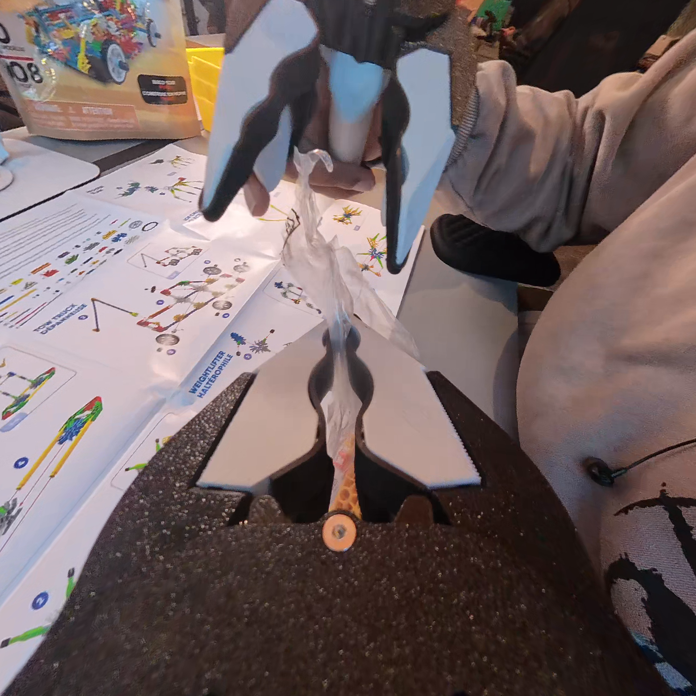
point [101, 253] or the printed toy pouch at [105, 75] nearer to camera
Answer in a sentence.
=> Checking point [101, 253] against the printed toy pouch at [105, 75], the one with less depth is point [101, 253].
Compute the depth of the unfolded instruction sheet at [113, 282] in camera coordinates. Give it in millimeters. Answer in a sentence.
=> Measured from the camera, the unfolded instruction sheet at [113, 282] is 284 millimetres away.
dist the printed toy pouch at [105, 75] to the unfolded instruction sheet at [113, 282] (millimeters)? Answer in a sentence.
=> A straight line from the printed toy pouch at [105, 75] to the unfolded instruction sheet at [113, 282] would be 350 millimetres long.
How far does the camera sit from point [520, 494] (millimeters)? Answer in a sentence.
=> Point [520, 494] has a depth from the camera of 62 millimetres.
